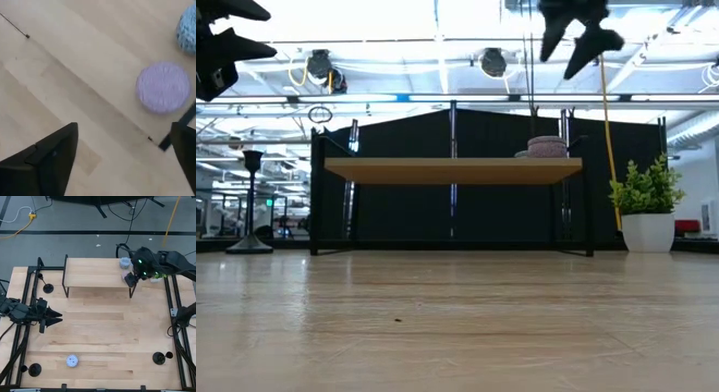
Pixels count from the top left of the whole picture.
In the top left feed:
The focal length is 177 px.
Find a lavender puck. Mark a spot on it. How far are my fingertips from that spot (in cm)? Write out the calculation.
Where the fingertips would meet: at (123, 129), depth ≈ 10.9 cm
Lavender puck: at (163, 86), depth ≈ 20.5 cm
Forward = object depth - fingertip depth = 20.5 - 10.9 = 9.6 cm
Right of the fingertips ≈ 5.5 cm
Down from the fingertips ≈ -3.3 cm
Total distance = sqrt(forward^2 + right^2 + down^2) = sqrt(9.6^2 + 5.5^2 + (-3.3)^2) = 11.5 cm
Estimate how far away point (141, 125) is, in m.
0.240
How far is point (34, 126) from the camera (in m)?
0.418
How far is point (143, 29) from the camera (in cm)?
26.5
